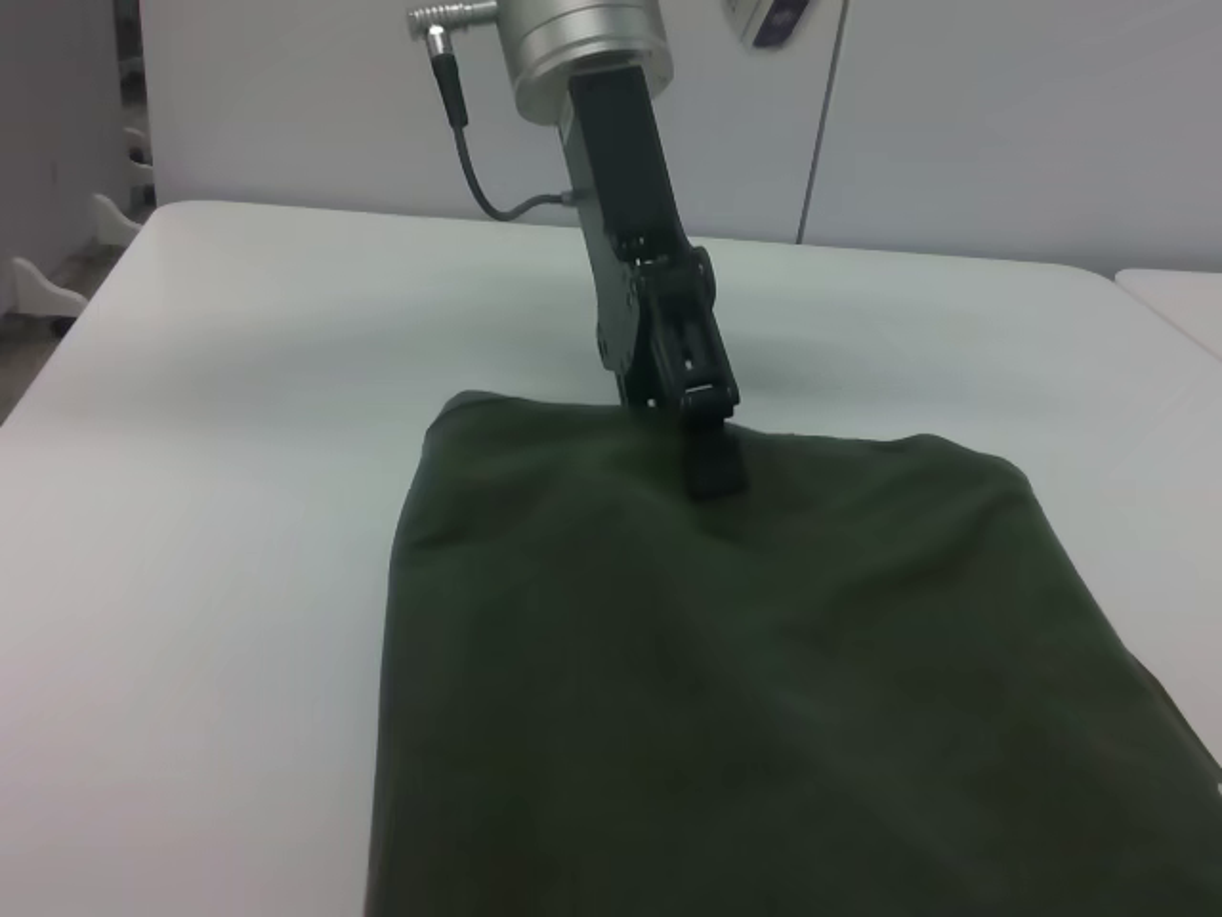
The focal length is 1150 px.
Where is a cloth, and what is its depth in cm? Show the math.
Pixel: (842, 688)
Endpoints: (384, 657), (1129, 657)
Apparent size = 1129 - 384 = 745 px
Actual size: about 23.7 cm
Depth = focal length * actual size / apparent size = 1150 * 23.7 / 745 = 36.6 cm
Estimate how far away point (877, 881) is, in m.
0.284
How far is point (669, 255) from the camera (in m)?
0.473
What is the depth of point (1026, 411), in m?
0.574
